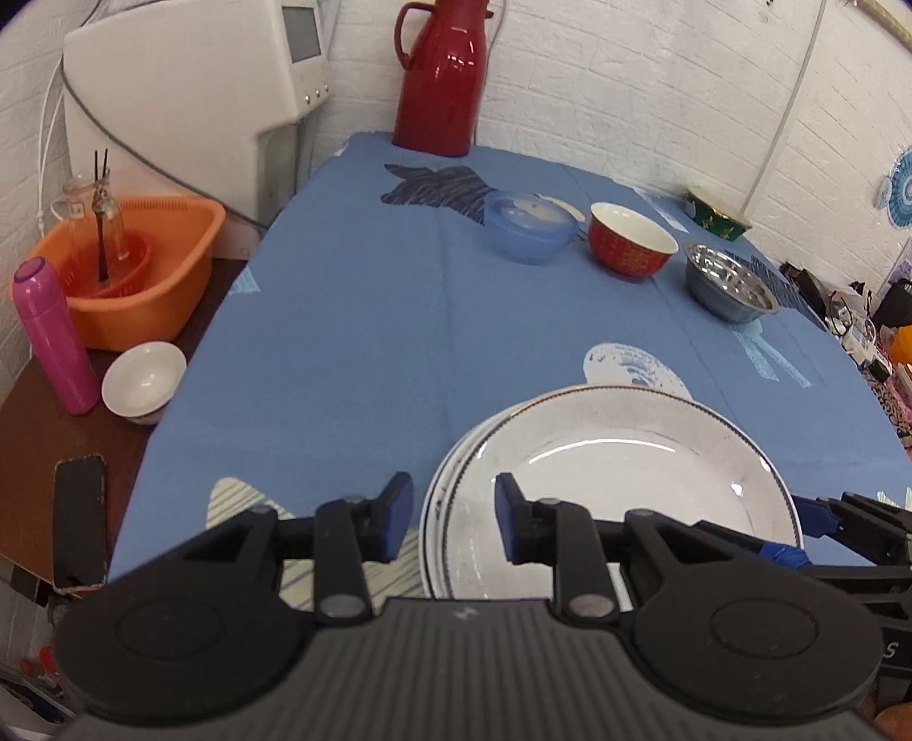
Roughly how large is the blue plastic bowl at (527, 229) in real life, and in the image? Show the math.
True size ≈ 8.8 cm
Edges: (484, 222), (573, 236)
Size in the image = √((573 - 484)² + (236 - 222)²) = 90 px
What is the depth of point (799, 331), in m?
0.514
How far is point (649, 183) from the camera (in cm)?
80.1
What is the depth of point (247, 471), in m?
0.203
